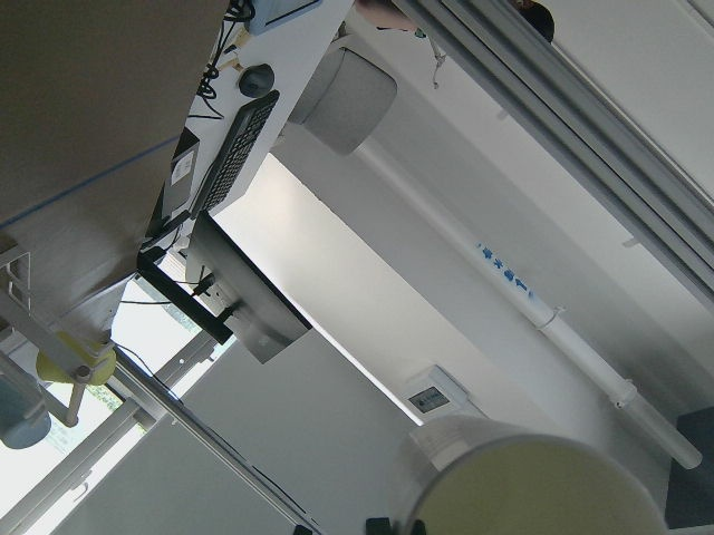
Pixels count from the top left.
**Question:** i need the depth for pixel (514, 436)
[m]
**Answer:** Depth: 0.235 m.

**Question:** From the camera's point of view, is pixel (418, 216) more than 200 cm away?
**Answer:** yep

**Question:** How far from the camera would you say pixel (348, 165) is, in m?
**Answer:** About 2.542 m from the camera.

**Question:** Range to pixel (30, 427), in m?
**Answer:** Around 0.649 m.

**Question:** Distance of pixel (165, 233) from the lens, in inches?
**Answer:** Depth: 47.7 in.

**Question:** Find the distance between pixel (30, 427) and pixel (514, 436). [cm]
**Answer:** Looks like 64.7 cm.

